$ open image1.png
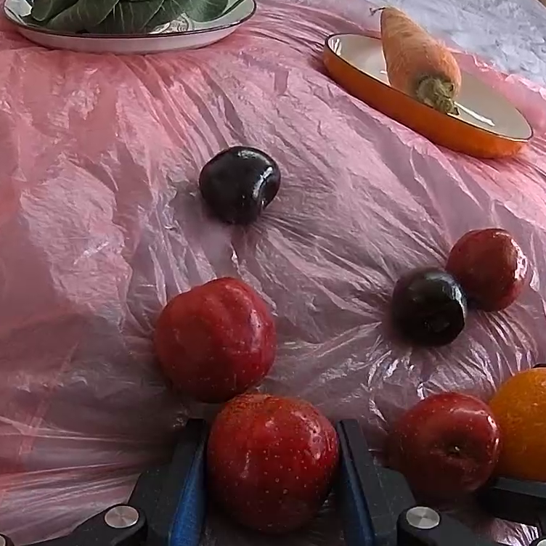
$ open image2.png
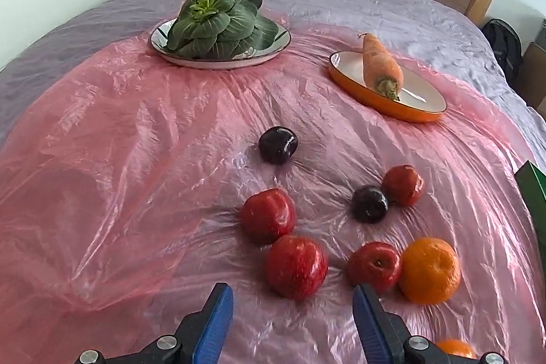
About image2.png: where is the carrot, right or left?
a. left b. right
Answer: b
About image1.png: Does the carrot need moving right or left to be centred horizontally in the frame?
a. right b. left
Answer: b
